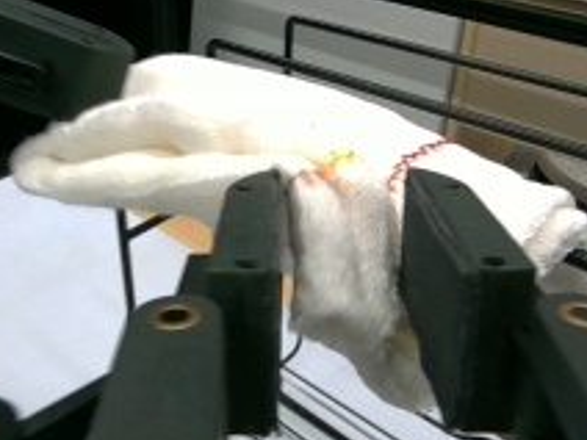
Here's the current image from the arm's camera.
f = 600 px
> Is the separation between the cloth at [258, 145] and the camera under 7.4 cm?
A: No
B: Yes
A
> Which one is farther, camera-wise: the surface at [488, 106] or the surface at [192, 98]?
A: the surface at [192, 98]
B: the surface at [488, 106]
B
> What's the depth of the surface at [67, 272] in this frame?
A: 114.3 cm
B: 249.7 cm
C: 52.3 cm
C
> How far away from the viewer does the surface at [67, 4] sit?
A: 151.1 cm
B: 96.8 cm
A
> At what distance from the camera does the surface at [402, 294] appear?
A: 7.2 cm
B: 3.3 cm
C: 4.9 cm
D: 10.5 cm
D
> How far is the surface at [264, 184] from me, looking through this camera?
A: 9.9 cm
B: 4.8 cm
A
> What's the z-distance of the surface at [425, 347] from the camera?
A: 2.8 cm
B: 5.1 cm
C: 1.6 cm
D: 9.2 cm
D
